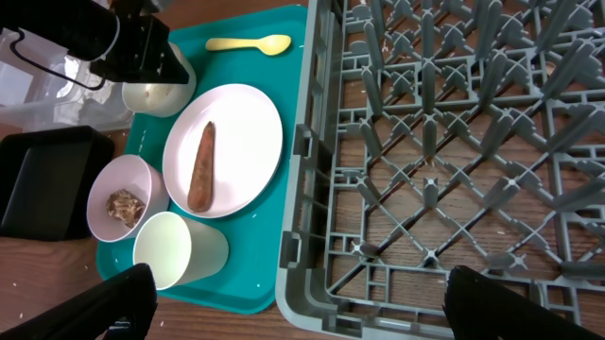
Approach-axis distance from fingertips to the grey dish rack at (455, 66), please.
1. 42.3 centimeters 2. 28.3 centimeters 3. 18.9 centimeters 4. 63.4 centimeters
2
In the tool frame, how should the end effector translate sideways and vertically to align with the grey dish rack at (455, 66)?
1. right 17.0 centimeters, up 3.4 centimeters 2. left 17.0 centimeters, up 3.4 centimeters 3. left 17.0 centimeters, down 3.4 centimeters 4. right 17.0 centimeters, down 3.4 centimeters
1
